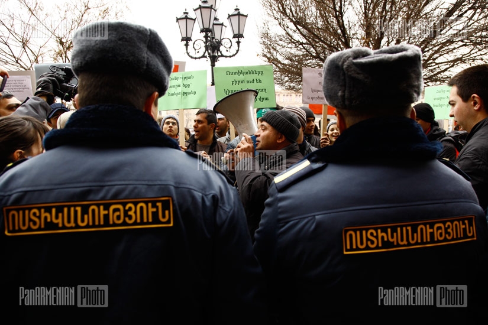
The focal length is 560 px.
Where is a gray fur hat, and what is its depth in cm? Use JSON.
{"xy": [122, 52], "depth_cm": 133.9}
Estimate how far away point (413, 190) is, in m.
1.409
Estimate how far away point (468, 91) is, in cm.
238.4
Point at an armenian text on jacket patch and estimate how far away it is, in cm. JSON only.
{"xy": [407, 234], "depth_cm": 138.2}
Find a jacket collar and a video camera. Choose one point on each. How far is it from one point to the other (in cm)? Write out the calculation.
Jacket collar: at (109, 129), depth ≈ 131.4 cm
Video camera: at (67, 84), depth ≈ 368.8 cm
Difference in the image plane ≈ 95.2 cm
Depth difference = 368.8 − 131.4 = 237.4 cm
Distance = √(difference in the image plane² + depth difference²) = √(95.2² + 237.4²) = 255.8 cm
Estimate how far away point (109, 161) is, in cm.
131.6
